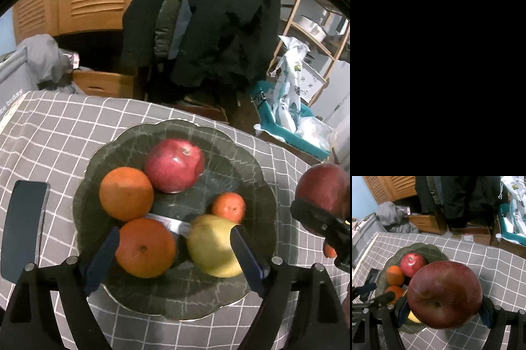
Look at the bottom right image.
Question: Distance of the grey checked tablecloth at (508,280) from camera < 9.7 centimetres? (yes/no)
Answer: no

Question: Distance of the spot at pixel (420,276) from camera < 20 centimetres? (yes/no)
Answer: yes

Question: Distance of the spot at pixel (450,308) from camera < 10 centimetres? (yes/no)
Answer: yes

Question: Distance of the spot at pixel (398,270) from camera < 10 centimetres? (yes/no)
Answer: no

